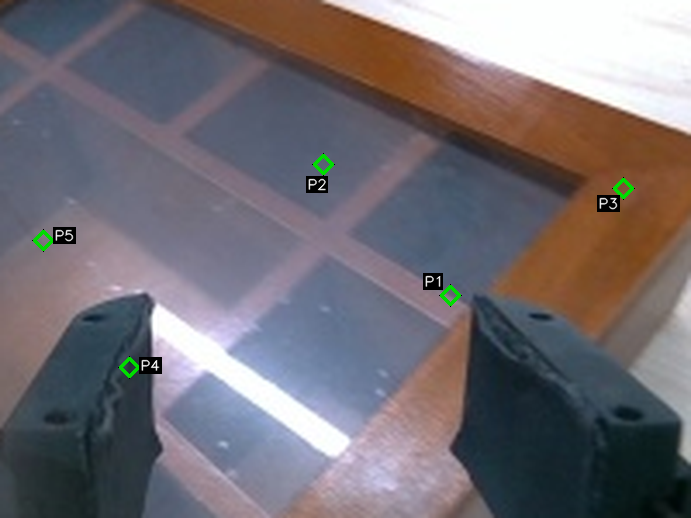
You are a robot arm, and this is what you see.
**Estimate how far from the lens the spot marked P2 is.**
20.5 centimeters

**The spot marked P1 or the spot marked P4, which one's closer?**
The spot marked P4

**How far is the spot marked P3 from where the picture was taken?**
17.8 centimeters

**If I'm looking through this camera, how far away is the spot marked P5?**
20.1 centimeters

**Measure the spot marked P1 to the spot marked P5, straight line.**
11.1 centimeters

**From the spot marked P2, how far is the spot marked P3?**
7.4 centimeters

